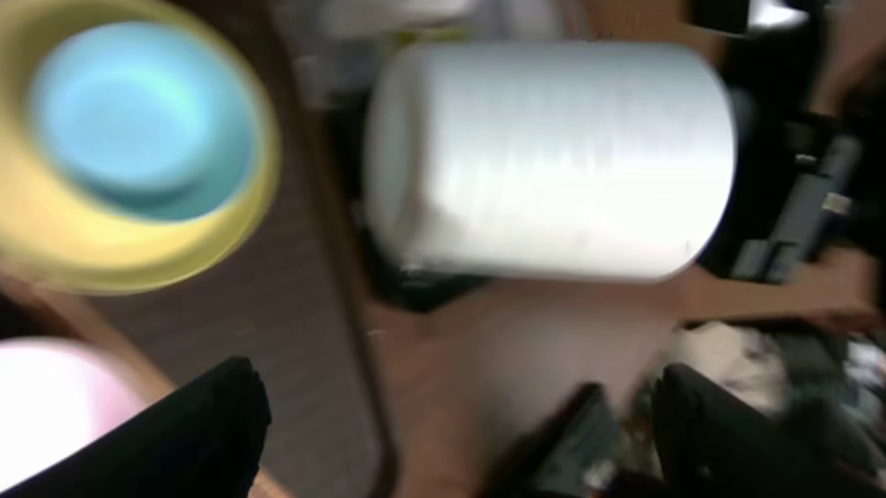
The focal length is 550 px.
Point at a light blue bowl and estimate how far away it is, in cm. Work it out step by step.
Location: (141, 104)
Edge pixels: (97, 196), (198, 39)
Span in pixels = √((198 - 97)² + (196 - 39)²) = 187 px
Real span ≈ 11.7 cm
Distance = focal length × real span / span in pixels = 550 × 11.7 / 187 = 34.4 cm
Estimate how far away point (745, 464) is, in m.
0.07
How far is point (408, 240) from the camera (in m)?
0.15
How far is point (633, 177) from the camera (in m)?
0.14
